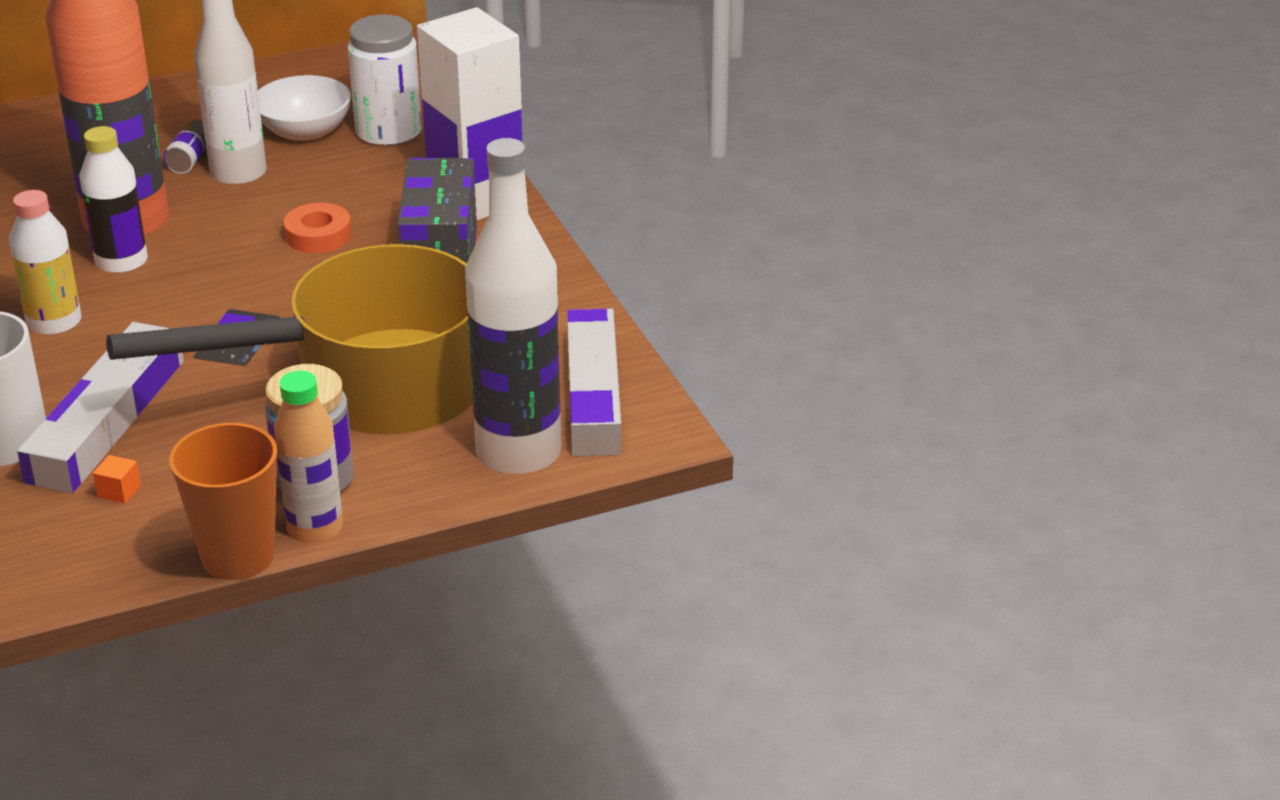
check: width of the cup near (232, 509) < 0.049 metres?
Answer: nope
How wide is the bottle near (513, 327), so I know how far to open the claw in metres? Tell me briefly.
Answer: About 0.07 metres.
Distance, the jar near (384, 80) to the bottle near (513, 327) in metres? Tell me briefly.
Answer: It comes to 0.60 metres.
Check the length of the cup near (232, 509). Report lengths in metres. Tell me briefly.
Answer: Looks like 0.13 metres.
